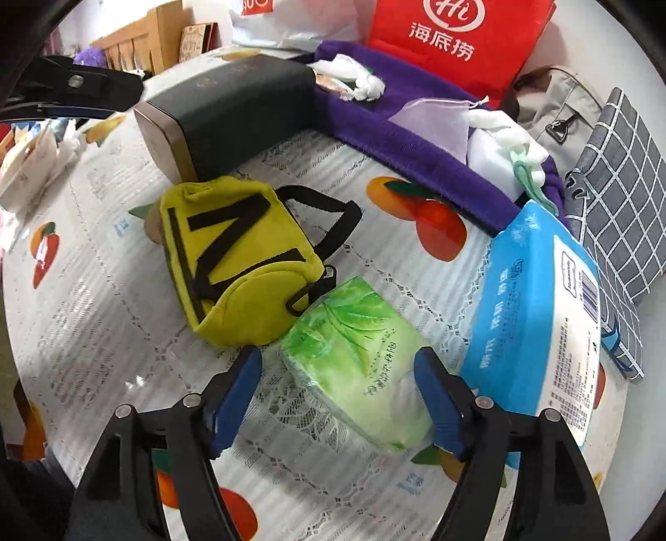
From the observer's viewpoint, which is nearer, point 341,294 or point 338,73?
point 341,294

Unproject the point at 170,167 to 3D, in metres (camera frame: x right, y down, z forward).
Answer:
(-0.112, -0.077, 0.131)

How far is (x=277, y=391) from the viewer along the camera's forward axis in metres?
0.12

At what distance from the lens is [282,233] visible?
0.450ft

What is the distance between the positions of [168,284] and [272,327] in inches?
2.80

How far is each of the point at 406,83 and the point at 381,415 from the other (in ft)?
1.24

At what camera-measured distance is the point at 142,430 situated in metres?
0.05

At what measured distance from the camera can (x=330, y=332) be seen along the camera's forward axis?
0.11 metres

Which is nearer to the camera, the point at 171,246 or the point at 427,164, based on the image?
the point at 171,246

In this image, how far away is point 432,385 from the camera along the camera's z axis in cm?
8.6

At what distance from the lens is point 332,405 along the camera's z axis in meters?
0.10

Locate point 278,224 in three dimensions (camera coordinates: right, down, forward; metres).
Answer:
(-0.034, -0.033, 0.139)

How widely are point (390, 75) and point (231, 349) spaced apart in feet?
1.22

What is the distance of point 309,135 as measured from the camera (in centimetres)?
19.2

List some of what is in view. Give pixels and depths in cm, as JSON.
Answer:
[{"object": "purple cloth", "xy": [394, 143], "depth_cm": 16.7}, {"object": "green tissue pack", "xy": [357, 357], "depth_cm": 10.5}, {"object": "blue tissue pack", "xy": [537, 316], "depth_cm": 9.2}]

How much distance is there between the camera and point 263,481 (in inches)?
3.77

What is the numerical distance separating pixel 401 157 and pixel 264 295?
142 mm

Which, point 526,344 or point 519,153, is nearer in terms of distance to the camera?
point 526,344
